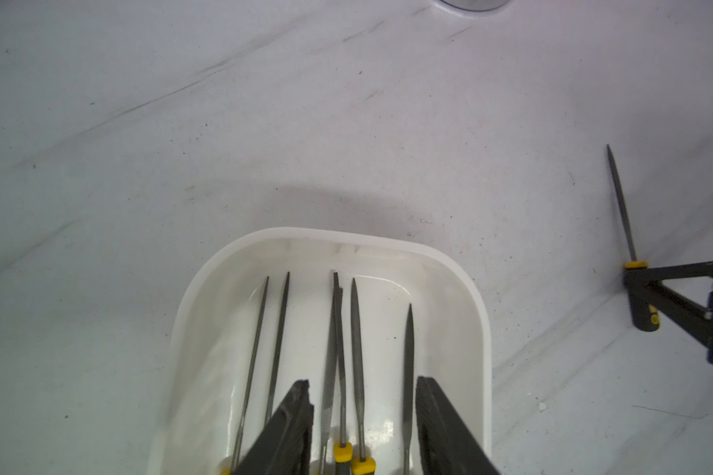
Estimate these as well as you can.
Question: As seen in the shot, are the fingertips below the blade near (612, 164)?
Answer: yes

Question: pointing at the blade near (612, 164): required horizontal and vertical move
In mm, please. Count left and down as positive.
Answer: (-268, -28)

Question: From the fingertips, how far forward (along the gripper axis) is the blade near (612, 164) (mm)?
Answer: 219

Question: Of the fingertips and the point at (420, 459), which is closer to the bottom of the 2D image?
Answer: the point at (420, 459)

